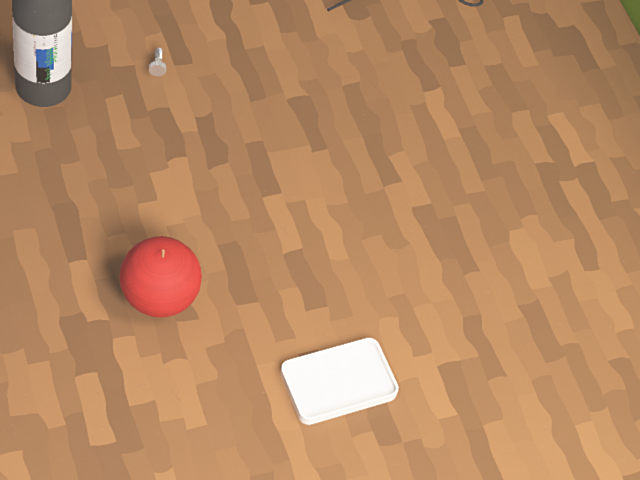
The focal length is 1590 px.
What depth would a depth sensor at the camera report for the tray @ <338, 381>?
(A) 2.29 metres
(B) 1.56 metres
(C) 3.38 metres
(B)
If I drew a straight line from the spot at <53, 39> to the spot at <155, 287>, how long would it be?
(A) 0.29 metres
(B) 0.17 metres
(A)
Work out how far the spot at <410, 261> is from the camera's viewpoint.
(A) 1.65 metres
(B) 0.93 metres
(A)
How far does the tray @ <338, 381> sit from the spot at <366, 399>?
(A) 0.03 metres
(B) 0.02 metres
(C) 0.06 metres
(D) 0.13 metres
(A)
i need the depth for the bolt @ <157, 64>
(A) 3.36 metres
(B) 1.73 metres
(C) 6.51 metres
(B)
